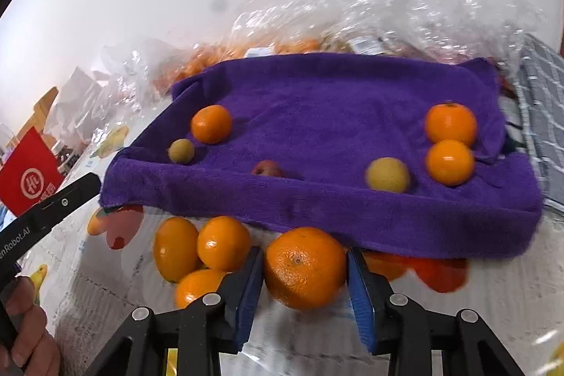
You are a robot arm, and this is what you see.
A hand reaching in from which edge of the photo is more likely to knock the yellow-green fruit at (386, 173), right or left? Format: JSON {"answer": "right"}
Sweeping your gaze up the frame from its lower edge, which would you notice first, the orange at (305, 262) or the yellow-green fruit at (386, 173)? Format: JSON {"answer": "the orange"}
